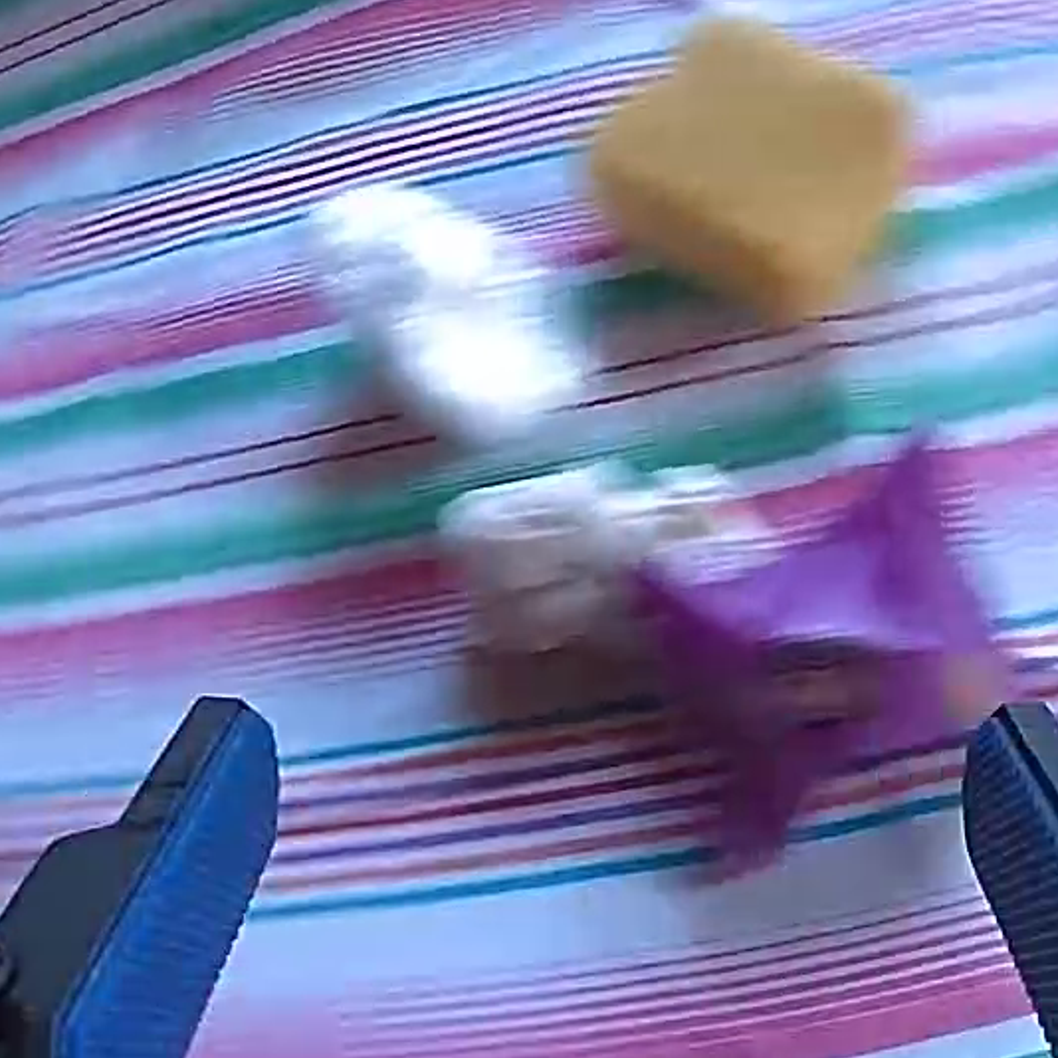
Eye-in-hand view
i need the depth for the yellow sponge block
Give it in centimetres. Use a full sentence.
=> The distance from the camera to the yellow sponge block is 24.9 centimeters.
How much jaw opening does the yellow sponge block require (centimetres)? Use a full sentence.
=> The real width of the yellow sponge block is roughly 6.3 centimeters.
